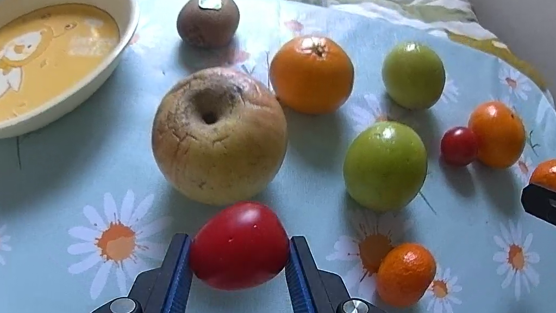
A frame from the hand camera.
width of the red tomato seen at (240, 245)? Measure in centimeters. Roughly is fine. Best guess: 3 centimeters.
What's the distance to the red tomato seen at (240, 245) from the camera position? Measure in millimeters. That's 105 millimeters.
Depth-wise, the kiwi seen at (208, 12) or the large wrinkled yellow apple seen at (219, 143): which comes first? The large wrinkled yellow apple, by the look of it.
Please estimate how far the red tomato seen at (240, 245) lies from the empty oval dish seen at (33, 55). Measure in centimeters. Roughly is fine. approx 26 centimeters
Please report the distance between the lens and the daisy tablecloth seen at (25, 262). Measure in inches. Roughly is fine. Looks like 6 inches.
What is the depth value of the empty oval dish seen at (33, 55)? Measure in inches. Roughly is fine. Around 10 inches.
